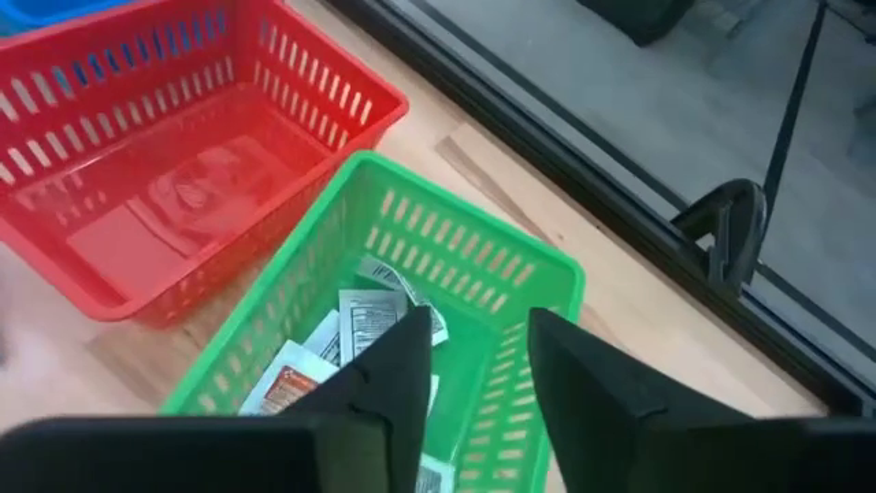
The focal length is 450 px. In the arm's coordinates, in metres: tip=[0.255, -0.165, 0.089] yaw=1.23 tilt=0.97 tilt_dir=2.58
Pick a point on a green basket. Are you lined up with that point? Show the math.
Green basket: at (487, 273)
Where the gripper would land, going straight down: (388, 413)
Error right in the picture ≈ 0.037 m
Error up in the picture ≈ 0.059 m
Picture right, in the arm's axes = (cos(yaw), sin(yaw)) = (cos(1.23), sin(1.23)) = (0.334, 0.942)
Picture up, in the arm's axes = (-sin(yaw), cos(yaw)) = (-0.942, 0.334)
Move = error right × picture right + error up × picture up = 0.037 × (0.334, 0.942) + 0.059 × (-0.942, 0.334) = (-0.043, 0.055) m
New position = tip + move = (0.255, -0.165) + (-0.043, 0.055) = (0.212, -0.110) m
Length of the move = √((-0.043)² + 0.055²) = 0.070 m
Lined up (within 0.02 m)? 0.070 ≥ 0.02, so no
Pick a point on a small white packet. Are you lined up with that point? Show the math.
Small white packet: at (299, 370)
Where the gripper would land, going straight down: (388, 413)
Error right in the picture ≈ -0.040 m
Error up in the picture ≈ 0.011 m
Picture right, in the arm's axes = (cos(yaw), sin(yaw)) = (cos(1.23), sin(1.23)) = (0.334, 0.942)
Picture up, in the arm's axes = (-sin(yaw), cos(yaw)) = (-0.942, 0.334)
Move = error right × picture right + error up × picture up = -0.040 × (0.334, 0.942) + 0.011 × (-0.942, 0.334) = (-0.024, -0.034) m
New position = tip + move = (0.255, -0.165) + (-0.024, -0.034) = (0.231, -0.199) m
Length of the move = √((-0.024)² + (-0.034)²) = 0.042 m
Lined up (within 0.02 m)? 0.042 ≥ 0.02, so no
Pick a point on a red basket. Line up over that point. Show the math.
Red basket: at (189, 110)
Where the gripper would land, going straight down: (388, 413)
Error right in the picture ≈ -0.118 m
Error up in the picture ≈ 0.143 m
Picture right, in the arm's axes = (cos(yaw), sin(yaw)) = (cos(1.23), sin(1.23)) = (0.334, 0.942)
Picture up, in the arm's axes = (-sin(yaw), cos(yaw)) = (-0.942, 0.334)
Move = error right × picture right + error up × picture up = -0.118 × (0.334, 0.942) + 0.143 × (-0.942, 0.334) = (-0.174, -0.063) m
New position = tip + move = (0.255, -0.165) + (-0.174, -0.063) = (0.081, -0.228) m
Length of the move = √((-0.174)² + (-0.063)²) = 0.185 m
Lined up before moving (within 0.02 m)? 0.185 ≥ 0.02, so no
